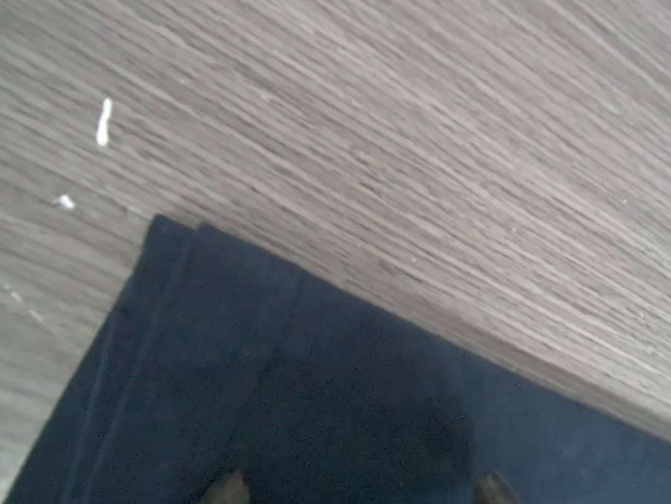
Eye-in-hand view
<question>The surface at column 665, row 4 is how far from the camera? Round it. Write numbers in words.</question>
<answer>Five inches.</answer>
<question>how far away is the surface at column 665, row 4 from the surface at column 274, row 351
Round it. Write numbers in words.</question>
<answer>Six inches.</answer>
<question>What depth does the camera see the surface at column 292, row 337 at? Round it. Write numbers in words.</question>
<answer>Four inches.</answer>
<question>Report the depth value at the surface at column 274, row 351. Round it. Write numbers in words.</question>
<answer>Four inches.</answer>
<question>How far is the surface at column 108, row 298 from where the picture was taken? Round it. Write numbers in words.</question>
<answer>Four inches.</answer>
